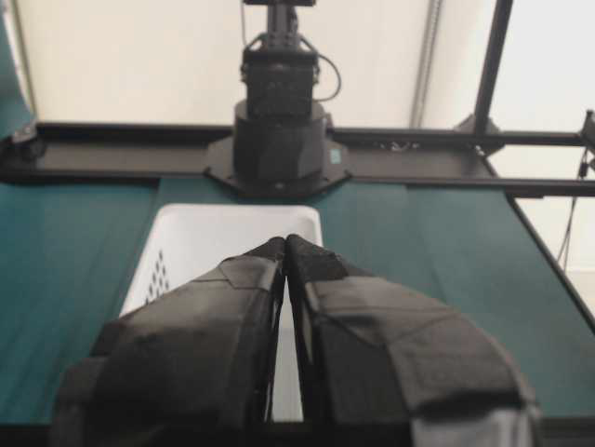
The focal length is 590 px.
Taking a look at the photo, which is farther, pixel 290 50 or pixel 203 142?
pixel 203 142

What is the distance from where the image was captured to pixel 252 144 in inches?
29.36

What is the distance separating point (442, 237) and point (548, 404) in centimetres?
24.7

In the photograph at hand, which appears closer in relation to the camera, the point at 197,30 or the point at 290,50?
the point at 290,50

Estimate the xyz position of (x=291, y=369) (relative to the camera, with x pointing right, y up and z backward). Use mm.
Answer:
(3, -126, -498)

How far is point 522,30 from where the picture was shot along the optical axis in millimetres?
1343

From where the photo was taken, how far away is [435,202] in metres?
0.753

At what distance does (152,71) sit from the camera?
1.359 m

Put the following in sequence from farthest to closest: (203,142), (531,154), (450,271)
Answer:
(531,154) > (203,142) > (450,271)

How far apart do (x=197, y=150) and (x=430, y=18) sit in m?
0.725

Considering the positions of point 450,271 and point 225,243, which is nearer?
point 225,243

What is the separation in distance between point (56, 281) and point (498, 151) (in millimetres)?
682

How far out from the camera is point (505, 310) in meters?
0.575

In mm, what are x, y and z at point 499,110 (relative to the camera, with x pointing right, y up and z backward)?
(537, 286, -1451)

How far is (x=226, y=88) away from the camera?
139.1 cm

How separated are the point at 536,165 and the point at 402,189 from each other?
686 millimetres

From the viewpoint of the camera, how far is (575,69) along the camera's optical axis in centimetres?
140.0

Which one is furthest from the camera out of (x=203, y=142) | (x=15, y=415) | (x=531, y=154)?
(x=531, y=154)

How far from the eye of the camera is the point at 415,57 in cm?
135.4

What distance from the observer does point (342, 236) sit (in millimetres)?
678

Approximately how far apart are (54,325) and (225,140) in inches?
15.97

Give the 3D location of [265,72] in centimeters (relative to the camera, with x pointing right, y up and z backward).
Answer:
(-2.8, 19.1, -72.6)

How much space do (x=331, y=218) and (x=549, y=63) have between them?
38.40 inches
